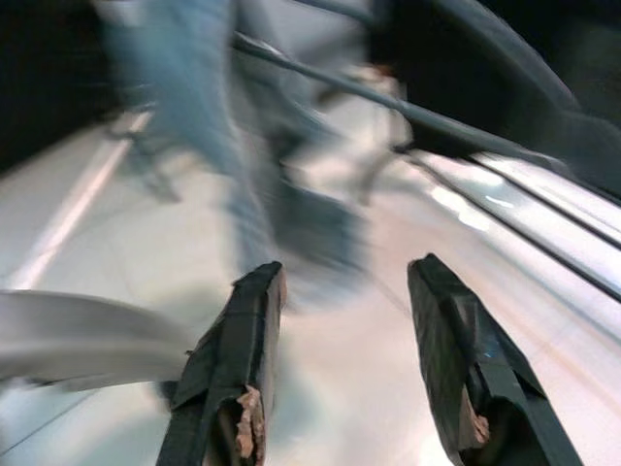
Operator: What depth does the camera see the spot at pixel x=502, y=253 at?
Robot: 941mm
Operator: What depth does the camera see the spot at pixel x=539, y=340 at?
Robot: 817mm
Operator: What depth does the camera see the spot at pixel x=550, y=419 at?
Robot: 63mm
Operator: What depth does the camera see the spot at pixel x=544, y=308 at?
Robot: 853mm
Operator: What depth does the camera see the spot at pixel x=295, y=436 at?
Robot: 802mm
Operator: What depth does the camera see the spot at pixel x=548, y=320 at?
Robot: 838mm
